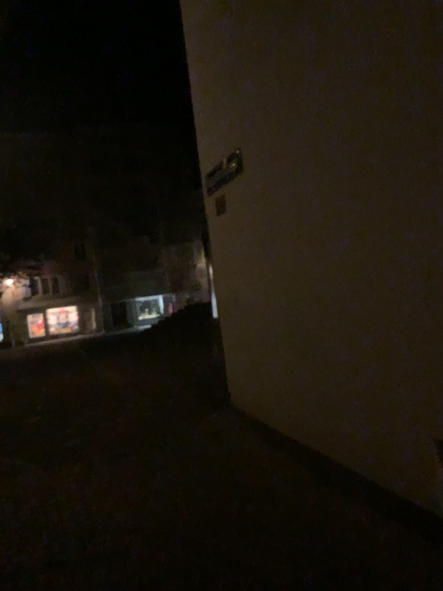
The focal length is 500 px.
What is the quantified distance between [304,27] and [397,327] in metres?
1.93

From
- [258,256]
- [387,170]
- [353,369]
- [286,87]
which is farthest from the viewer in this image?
[258,256]

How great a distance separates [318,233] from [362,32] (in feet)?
3.84

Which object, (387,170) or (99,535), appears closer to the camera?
(387,170)

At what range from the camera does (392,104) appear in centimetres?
247

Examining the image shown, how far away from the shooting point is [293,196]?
3.47 meters

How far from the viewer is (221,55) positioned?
4309mm

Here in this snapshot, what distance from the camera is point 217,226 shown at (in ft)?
16.0

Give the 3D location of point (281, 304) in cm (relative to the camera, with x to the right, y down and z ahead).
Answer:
(47, 12, 383)

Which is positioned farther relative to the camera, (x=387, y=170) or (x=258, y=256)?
(x=258, y=256)

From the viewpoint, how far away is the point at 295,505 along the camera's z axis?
10.3 ft

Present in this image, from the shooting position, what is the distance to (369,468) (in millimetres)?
3010

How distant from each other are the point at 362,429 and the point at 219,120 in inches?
117

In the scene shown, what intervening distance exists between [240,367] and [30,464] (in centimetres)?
217

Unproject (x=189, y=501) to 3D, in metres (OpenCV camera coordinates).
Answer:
(-0.21, 1.46, 3.42)

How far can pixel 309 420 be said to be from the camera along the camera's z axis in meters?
3.64

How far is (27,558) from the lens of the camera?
2.99m

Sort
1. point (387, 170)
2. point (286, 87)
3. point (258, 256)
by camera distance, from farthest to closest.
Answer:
point (258, 256) → point (286, 87) → point (387, 170)

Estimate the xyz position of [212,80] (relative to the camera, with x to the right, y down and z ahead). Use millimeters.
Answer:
(-76, -1931, 4621)

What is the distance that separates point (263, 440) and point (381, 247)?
2319 millimetres

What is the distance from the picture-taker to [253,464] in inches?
153

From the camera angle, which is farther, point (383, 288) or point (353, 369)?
point (353, 369)

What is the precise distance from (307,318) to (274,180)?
41.5 inches
